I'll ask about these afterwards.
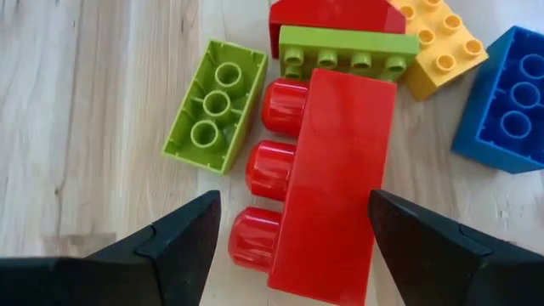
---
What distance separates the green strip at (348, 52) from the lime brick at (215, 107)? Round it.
Approx. 7 centimetres

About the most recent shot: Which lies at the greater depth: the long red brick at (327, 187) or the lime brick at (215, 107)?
The lime brick

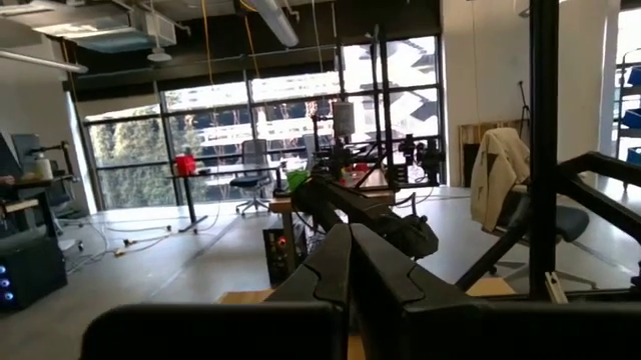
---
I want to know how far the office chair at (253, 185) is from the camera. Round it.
Approx. 459 centimetres

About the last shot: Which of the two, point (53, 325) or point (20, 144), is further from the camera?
Point (20, 144)

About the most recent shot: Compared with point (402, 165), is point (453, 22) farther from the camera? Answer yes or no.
Yes

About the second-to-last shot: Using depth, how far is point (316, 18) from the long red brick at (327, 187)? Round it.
Approx. 8 centimetres

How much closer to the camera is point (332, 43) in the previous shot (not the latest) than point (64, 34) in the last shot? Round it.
406 centimetres

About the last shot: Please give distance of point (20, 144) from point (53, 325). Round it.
Approx. 217 centimetres

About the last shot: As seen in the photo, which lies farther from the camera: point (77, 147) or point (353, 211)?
Point (77, 147)

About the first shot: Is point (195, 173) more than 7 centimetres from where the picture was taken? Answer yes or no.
Yes

